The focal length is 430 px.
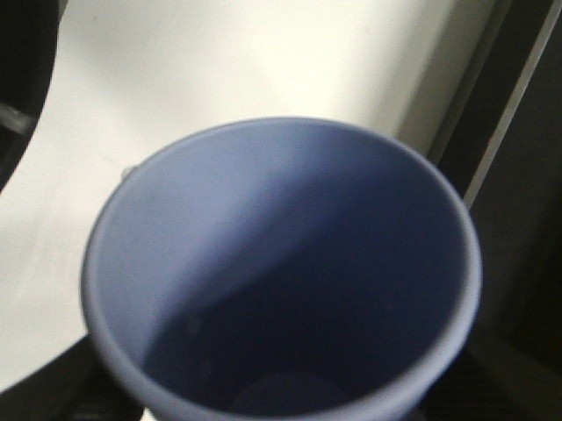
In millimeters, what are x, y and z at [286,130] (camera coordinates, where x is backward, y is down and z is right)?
(-142, -24, 1)

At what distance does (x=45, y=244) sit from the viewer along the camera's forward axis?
1.182 ft

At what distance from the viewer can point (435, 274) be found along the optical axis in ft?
0.321

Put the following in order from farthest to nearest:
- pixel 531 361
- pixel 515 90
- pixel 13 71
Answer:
pixel 515 90 → pixel 13 71 → pixel 531 361

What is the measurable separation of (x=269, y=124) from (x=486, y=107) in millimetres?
155

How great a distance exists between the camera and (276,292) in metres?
0.153

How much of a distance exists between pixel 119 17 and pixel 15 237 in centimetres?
20.0

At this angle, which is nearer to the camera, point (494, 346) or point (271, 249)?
point (494, 346)

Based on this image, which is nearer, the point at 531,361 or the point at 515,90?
the point at 531,361

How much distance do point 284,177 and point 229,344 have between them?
5.9 cm

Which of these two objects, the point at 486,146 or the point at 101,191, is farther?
the point at 101,191

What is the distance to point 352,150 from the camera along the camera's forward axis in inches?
5.38

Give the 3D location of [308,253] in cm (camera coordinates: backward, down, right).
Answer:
(-15.1, 1.8, 0.9)

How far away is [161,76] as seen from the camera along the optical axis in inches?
13.43

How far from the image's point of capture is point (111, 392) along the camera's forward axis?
3.11 inches

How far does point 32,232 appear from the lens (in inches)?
14.22

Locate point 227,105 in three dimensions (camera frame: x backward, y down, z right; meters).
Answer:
(-0.334, -0.074, -0.044)

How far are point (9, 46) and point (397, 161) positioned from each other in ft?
0.485

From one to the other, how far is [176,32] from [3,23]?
0.633 feet

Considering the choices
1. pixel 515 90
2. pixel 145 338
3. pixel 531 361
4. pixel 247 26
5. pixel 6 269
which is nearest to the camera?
pixel 531 361

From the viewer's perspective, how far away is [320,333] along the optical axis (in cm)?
15.0

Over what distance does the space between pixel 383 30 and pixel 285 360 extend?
10.02 inches

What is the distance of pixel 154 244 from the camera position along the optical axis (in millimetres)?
112
